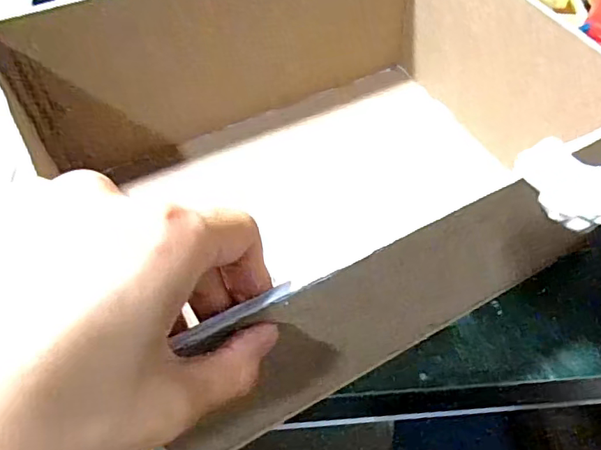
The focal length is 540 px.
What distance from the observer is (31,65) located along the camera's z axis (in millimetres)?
342

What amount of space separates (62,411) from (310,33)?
1.233ft

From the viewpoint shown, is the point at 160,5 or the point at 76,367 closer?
the point at 76,367

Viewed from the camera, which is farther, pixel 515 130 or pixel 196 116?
pixel 196 116

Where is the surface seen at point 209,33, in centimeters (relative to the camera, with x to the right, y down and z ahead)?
(-6.3, -13.8, 41.7)

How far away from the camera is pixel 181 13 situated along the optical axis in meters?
0.40

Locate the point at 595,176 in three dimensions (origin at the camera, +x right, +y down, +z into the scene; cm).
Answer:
(12.3, -2.1, 21.2)

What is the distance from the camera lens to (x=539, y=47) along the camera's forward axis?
1.069 ft

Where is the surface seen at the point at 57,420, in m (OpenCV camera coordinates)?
(-0.055, 0.045, 0.131)

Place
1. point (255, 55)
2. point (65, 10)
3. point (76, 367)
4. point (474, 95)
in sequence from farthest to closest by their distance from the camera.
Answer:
point (255, 55)
point (474, 95)
point (65, 10)
point (76, 367)

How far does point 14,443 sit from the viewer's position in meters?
0.12

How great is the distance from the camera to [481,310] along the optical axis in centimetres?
33.3

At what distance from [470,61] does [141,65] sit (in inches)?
9.03

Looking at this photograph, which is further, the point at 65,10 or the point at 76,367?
the point at 65,10

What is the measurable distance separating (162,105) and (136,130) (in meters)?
0.03

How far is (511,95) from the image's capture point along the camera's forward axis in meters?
0.36

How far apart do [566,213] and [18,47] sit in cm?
30.5

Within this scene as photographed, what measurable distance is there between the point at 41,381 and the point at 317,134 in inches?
13.89

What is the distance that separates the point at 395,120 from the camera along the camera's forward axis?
44.9cm

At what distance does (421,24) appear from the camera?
1.387 ft

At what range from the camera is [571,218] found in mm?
208

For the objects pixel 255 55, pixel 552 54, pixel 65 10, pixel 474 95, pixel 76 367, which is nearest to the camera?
pixel 76 367

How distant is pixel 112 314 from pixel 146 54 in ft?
0.97
